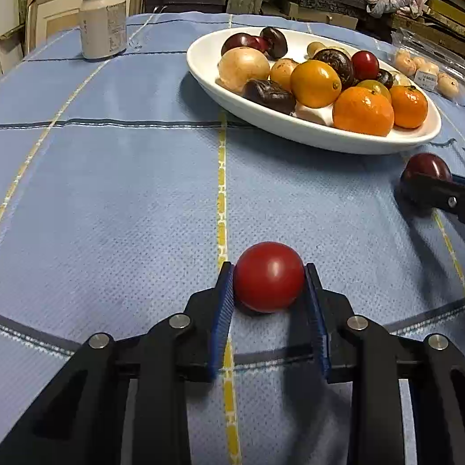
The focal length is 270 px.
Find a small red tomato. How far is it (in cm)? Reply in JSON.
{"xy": [269, 277], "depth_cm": 10.5}
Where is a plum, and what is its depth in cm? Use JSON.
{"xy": [428, 165], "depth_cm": 16.3}
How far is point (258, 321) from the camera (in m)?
0.12
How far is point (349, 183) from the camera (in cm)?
18.6
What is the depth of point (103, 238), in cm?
12.7
